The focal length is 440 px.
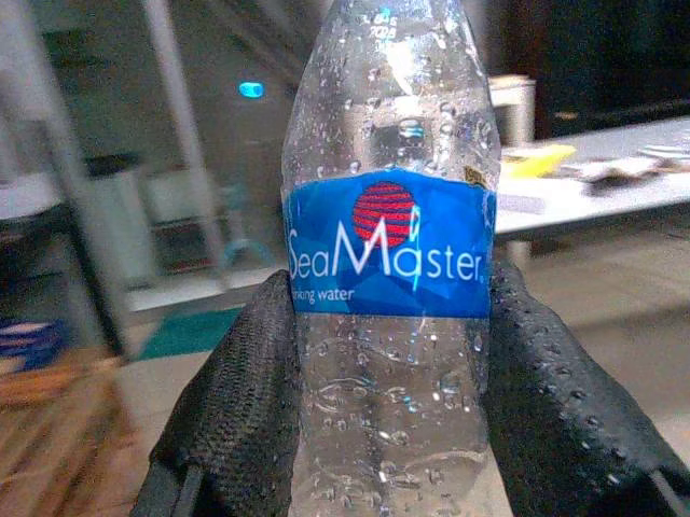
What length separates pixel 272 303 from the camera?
85 mm

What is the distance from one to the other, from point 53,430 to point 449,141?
3.115ft

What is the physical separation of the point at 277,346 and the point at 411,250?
0.093ft

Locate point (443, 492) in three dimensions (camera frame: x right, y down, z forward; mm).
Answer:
(19, 45, 83)

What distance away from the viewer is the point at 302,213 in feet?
0.277

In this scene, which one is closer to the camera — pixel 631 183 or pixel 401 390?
pixel 401 390

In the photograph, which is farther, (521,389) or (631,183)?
(631,183)

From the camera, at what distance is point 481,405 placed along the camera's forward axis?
0.266 ft

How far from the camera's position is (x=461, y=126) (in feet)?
0.269

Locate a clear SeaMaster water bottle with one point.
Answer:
(388, 248)

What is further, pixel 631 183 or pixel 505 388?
pixel 631 183

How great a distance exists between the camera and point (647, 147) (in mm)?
1007

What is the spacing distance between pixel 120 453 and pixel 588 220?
1.045 metres

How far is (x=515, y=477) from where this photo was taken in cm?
7.1

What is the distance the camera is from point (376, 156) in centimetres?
8.0

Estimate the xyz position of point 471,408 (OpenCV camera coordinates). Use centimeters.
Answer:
(2.3, 2.8, 8.0)

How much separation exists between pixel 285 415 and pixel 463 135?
0.193 ft

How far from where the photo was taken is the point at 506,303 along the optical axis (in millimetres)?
81
